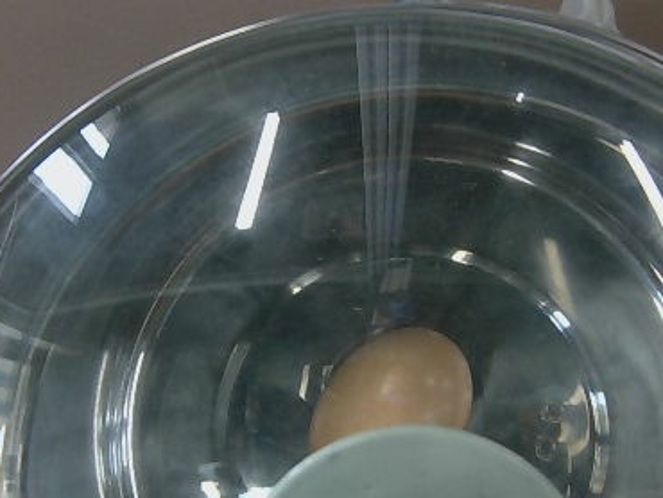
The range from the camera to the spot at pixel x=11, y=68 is 32.9 cm.
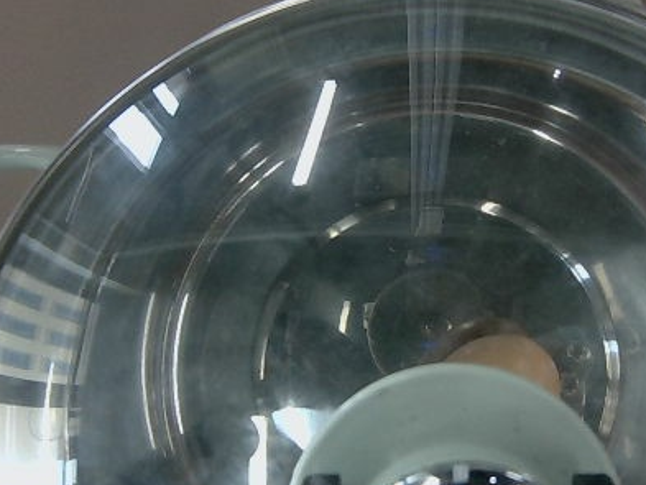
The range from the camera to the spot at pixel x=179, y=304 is 25.8 cm.
